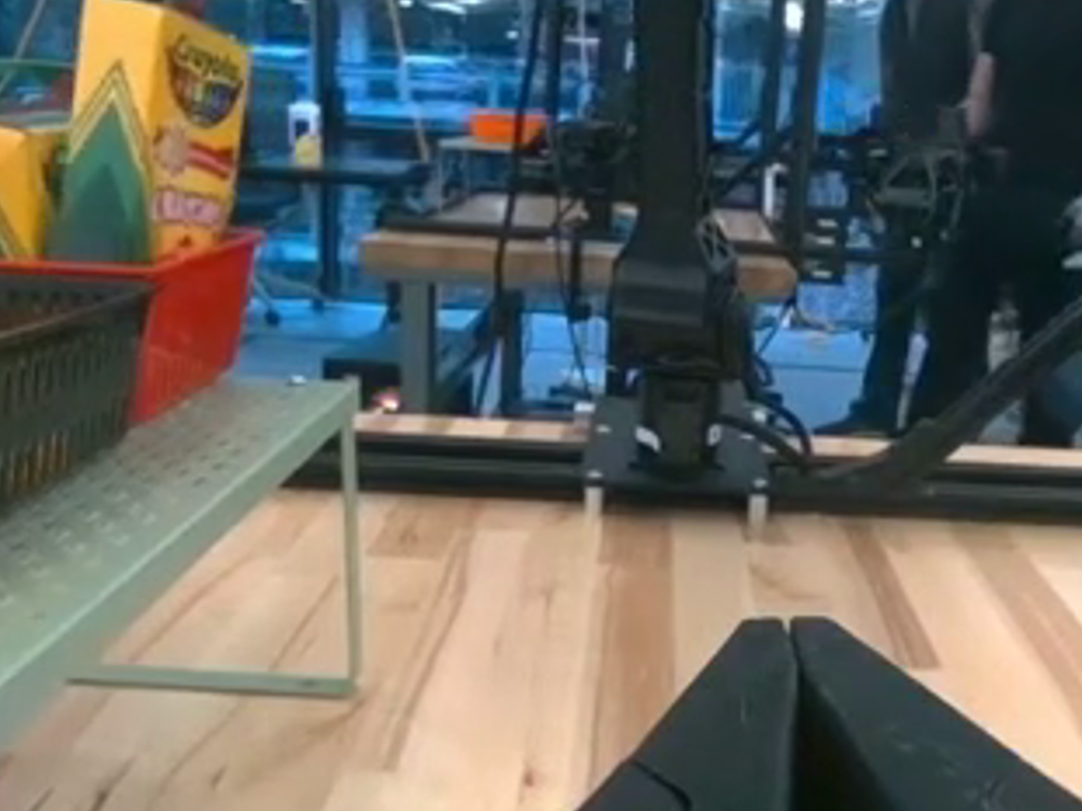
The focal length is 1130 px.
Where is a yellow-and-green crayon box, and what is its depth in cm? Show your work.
Location: (165, 71)
Edges: (72, 125), (237, 151)
Span in pixels = sqrt((237 - 72)^2 + (151 - 125)^2) = 167 px
Actual span ≈ 6.2 cm
Distance from the camera = focal length * actual span / span in pixels = 1130 * 6.2 / 167 = 42.0 cm
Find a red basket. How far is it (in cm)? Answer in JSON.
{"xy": [203, 283], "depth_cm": 41.3}
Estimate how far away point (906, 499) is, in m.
0.774
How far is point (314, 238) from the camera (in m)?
3.641
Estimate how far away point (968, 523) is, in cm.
76.7
